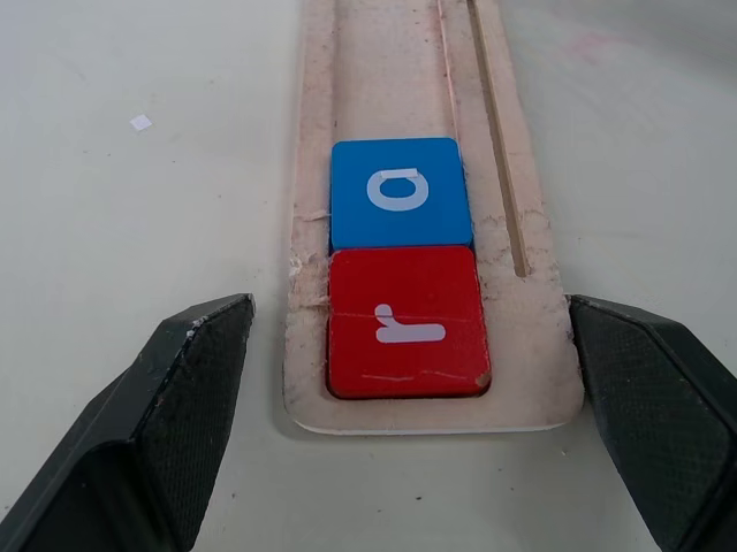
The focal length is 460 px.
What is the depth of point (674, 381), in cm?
6.6
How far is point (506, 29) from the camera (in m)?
0.14
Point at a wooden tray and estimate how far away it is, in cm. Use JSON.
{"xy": [408, 68], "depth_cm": 13.5}
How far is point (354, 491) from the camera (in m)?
0.09
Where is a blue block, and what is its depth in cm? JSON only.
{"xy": [397, 190], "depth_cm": 10.6}
